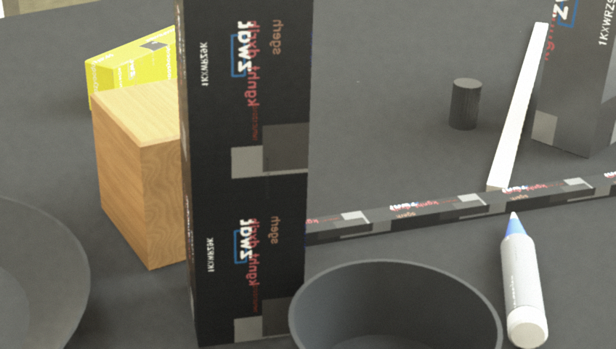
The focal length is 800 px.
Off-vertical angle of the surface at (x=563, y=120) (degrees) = 0
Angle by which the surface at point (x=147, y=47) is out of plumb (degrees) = 89
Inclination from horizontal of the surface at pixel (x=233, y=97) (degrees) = 90
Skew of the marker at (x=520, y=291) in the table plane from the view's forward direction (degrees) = 9
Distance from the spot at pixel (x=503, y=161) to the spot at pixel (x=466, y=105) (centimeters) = 5
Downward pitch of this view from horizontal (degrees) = 28
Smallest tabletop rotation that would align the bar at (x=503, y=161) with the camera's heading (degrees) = 18
